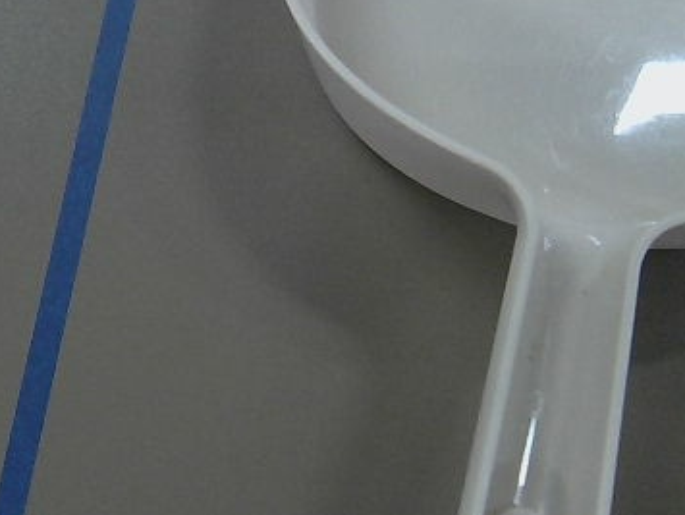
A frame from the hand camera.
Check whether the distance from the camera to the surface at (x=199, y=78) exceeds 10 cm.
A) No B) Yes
B
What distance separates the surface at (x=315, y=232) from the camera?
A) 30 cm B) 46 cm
A
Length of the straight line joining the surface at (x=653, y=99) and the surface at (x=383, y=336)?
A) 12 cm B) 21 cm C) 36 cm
A
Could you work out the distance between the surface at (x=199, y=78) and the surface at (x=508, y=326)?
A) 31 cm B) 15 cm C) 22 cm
B
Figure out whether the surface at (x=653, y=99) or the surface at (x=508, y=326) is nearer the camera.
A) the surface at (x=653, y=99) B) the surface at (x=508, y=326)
B
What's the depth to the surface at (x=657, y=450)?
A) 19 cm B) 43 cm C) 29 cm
C
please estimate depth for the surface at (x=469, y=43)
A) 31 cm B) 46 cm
A
